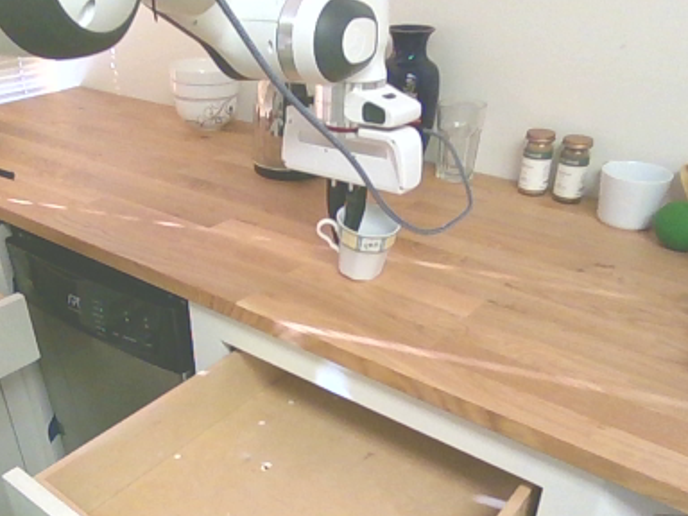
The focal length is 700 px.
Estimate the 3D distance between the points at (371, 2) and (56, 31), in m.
0.484
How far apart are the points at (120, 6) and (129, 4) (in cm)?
0.9
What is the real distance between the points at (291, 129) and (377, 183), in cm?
14.7
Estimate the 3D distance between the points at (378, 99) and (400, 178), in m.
0.093
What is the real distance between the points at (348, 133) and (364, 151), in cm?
2.9
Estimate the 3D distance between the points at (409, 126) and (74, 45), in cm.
51.0
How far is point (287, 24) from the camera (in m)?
0.721
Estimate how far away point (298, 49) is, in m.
0.723
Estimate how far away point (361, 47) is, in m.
0.745
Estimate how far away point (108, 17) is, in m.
0.401
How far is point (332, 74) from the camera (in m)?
0.738
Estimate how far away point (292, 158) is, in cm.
93.5
